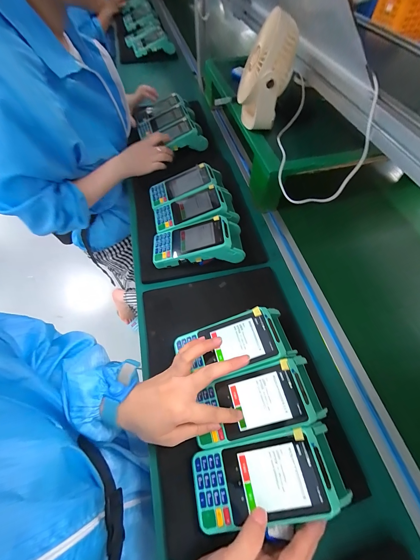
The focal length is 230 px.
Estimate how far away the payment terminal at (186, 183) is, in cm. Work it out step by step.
Endpoints: (149, 197), (220, 173)
Physical span ≈ 17.2 cm
Span in the image = √((220 − 149)² + (197 − 173)²) = 75 px
Distance = focal length × physical span / span in the image = 230 × 17.2 / 75 = 52.7 cm
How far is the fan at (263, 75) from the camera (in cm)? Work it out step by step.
Endpoints: (289, 14), (245, 128)
Physical span ≈ 23.6 cm
Span in the image = √((289 − 245)² + (128 − 14)²) = 122 px
Distance = focal length × physical span / span in the image = 230 × 23.6 / 122 = 44.5 cm
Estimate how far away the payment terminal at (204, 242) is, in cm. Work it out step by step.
Endpoints: (153, 245), (240, 238)
Physical span ≈ 16.9 cm
Span in the image = √((240 − 153)² + (245 − 238)²) = 87 px
Distance = focal length × physical span / span in the image = 230 × 16.9 / 87 = 44.7 cm
